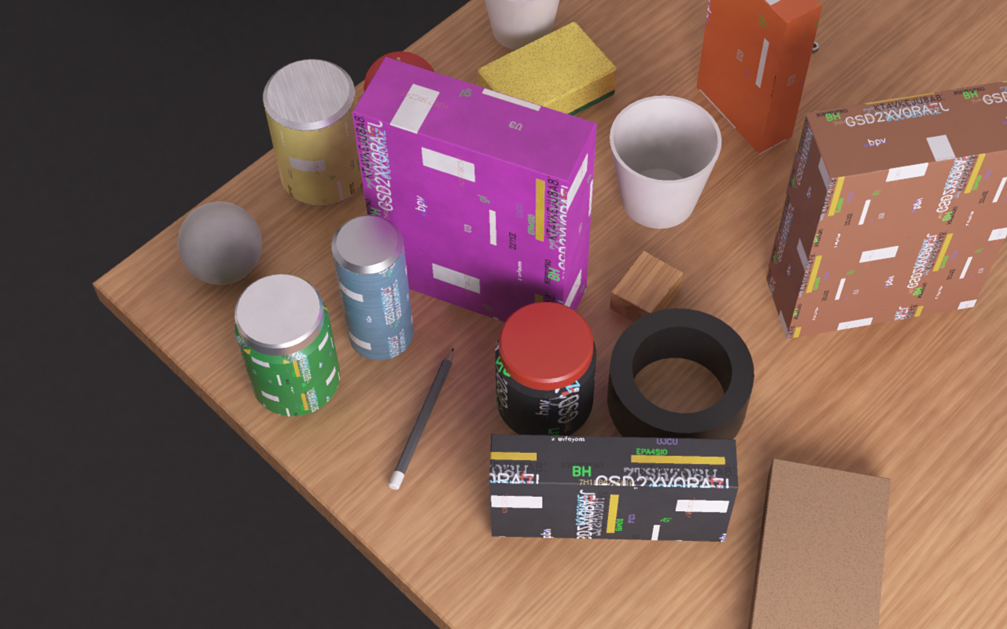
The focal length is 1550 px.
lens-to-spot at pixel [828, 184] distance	1.07 meters
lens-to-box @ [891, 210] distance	1.12 meters
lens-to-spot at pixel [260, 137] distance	2.31 meters
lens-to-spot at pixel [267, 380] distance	1.17 meters
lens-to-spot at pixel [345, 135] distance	1.26 meters
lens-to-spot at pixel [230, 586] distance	1.94 meters
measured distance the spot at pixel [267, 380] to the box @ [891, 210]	0.48 meters
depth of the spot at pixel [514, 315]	1.15 meters
